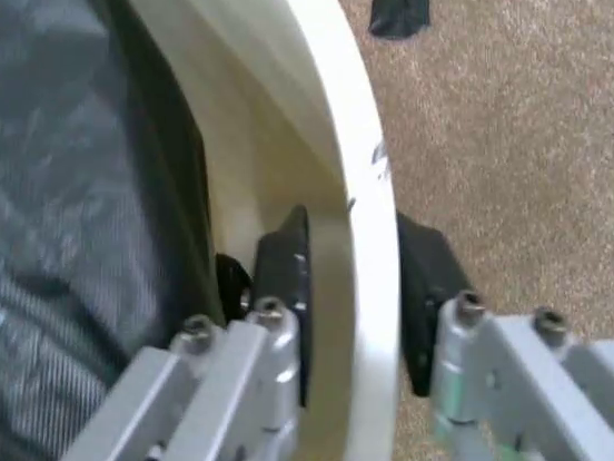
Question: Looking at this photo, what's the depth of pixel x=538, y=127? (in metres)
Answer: 0.326 m.

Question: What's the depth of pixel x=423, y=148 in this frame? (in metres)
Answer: 0.355 m.

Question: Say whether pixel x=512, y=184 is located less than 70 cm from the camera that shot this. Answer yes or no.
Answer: Yes.

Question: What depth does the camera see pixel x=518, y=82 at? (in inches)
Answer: 13.2 in.

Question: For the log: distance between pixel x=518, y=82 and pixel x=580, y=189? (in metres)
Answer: 0.089 m.

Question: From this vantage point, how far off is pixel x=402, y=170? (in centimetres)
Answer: 35.9 cm.

